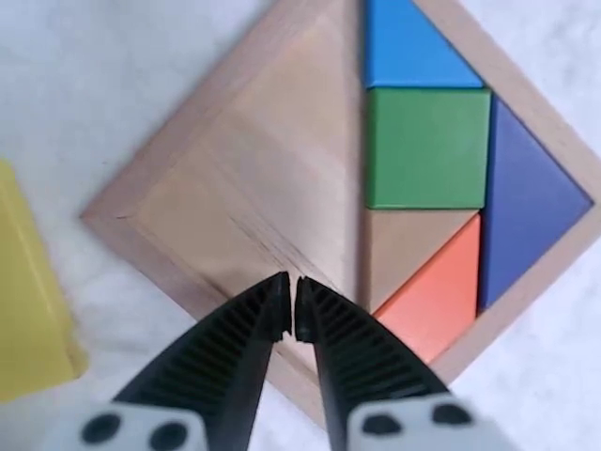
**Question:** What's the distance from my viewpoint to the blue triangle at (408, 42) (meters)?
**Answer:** 0.122 meters

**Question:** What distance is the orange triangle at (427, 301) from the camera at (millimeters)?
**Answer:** 132 millimeters

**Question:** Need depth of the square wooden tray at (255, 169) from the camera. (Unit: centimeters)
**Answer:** 13.0 centimeters

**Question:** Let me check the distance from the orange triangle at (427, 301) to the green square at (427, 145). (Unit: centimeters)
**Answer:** 4.8 centimeters

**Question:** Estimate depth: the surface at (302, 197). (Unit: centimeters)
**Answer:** 13.2 centimeters

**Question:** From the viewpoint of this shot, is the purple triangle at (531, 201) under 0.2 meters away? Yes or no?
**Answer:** Yes

